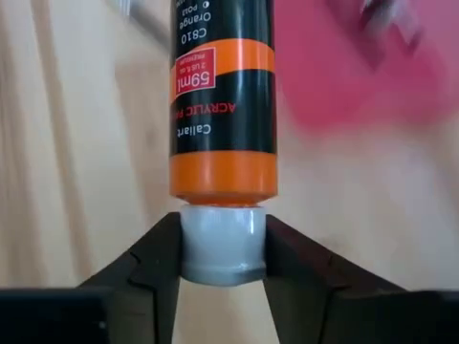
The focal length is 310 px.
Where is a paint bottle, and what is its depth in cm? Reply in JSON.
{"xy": [222, 61], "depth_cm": 8.3}
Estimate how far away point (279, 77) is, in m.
0.235
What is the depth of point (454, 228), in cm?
22.7
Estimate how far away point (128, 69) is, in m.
0.213
